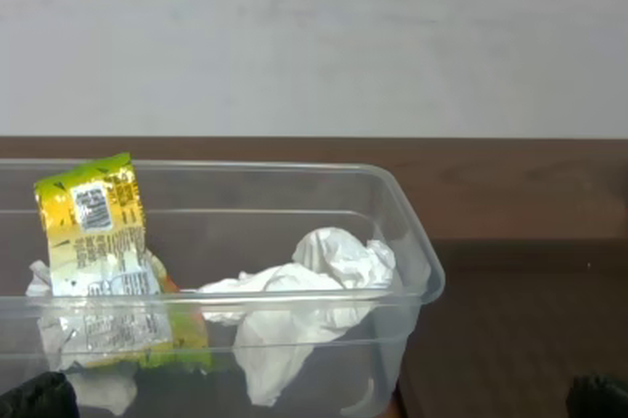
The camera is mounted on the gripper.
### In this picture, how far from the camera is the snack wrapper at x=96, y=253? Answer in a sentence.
The image puts the snack wrapper at x=96, y=253 at a depth of 274 mm.

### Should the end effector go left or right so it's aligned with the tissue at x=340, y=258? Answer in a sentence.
With the gripper as reference, the tissue at x=340, y=258 sits to the right.

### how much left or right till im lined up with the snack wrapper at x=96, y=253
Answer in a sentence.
Measured sideways from the fingers, the position of the snack wrapper at x=96, y=253 is 118 mm left.

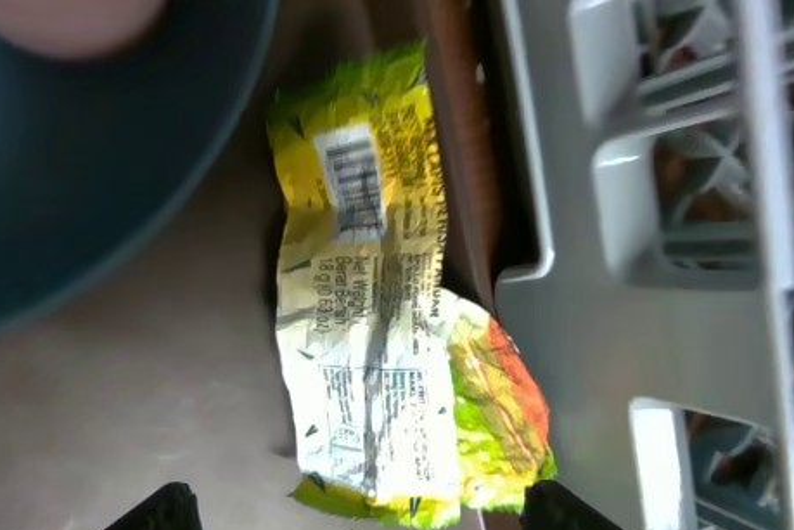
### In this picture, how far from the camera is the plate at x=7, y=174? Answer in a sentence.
The image puts the plate at x=7, y=174 at a depth of 149 mm.

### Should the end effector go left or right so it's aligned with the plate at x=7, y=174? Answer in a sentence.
With the gripper as reference, the plate at x=7, y=174 sits to the left.

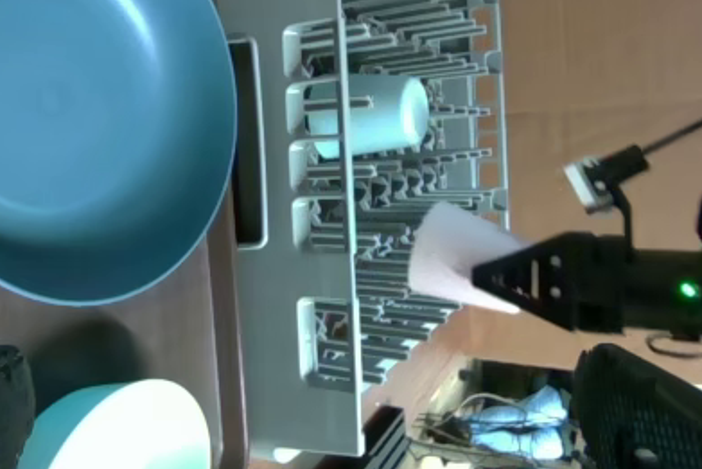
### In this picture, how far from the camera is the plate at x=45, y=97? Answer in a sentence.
The image puts the plate at x=45, y=97 at a depth of 304 mm.

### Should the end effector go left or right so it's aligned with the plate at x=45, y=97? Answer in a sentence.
With the gripper as reference, the plate at x=45, y=97 sits to the left.

